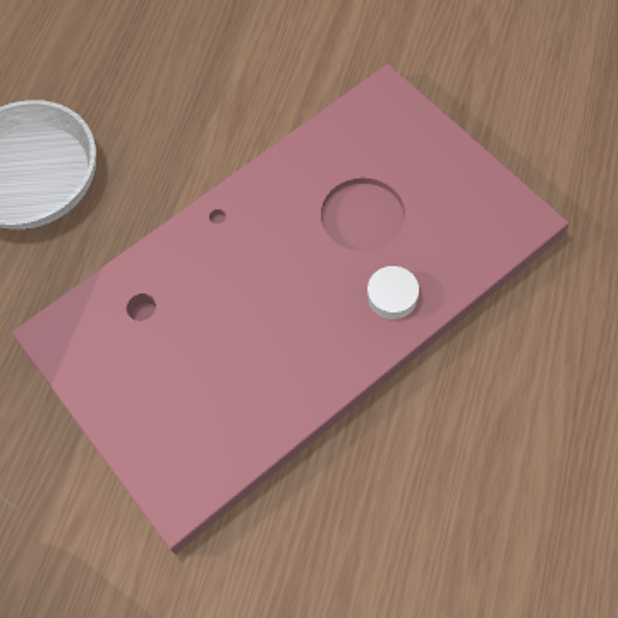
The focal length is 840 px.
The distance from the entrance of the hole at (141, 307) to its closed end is 0.4 inches.
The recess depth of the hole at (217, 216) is 0.2 inches.
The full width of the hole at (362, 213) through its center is 1.4 inches.
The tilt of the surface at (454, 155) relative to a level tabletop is 0°.
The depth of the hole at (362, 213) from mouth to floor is 0.2 inches.
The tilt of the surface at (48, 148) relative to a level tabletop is 0°.
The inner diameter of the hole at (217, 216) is 0.3 inches.
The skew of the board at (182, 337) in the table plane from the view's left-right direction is 40°.
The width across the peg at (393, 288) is 0.8 inches.
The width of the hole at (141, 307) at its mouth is 0.5 inches.
